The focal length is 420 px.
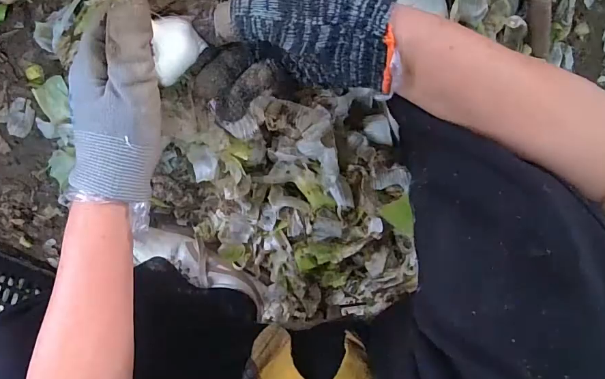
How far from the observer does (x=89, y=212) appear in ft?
0.733

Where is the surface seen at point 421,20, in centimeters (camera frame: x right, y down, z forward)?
(6.5, -8.7, 20.3)

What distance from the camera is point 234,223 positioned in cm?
52.8

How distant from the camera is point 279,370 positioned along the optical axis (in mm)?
358

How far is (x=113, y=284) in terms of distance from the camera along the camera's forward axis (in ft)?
0.787

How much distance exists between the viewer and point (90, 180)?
0.221 m

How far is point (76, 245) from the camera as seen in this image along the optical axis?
224 mm

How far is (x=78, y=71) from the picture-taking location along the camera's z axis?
8.35 inches

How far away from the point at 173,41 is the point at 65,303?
174 mm

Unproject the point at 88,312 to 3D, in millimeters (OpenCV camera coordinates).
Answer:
(-129, 76, 226)

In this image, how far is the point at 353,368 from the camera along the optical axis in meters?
0.317

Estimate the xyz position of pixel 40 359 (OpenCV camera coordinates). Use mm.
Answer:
(-169, 114, 222)

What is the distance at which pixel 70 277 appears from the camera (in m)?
0.224
